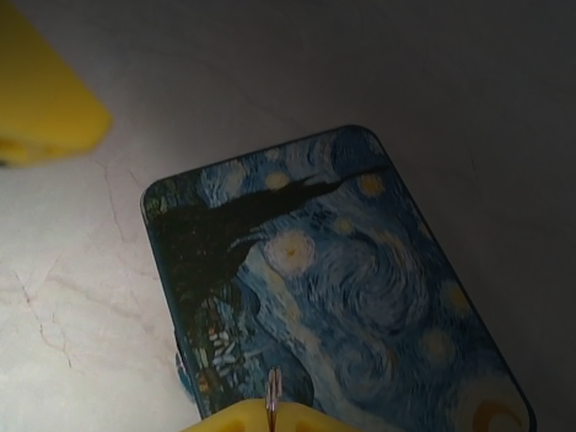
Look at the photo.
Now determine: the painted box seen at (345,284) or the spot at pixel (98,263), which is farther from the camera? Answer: The spot at pixel (98,263)
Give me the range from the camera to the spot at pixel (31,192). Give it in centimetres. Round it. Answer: 32 cm
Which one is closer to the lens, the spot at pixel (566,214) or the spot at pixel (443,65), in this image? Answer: The spot at pixel (566,214)
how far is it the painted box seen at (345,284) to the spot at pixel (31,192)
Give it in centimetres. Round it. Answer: 23 cm
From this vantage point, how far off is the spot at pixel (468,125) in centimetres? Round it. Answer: 37 cm
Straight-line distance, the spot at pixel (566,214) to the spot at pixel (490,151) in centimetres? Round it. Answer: 7 cm
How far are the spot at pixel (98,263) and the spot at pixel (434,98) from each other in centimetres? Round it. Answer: 27 cm
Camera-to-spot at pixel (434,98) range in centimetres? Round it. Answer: 38 cm
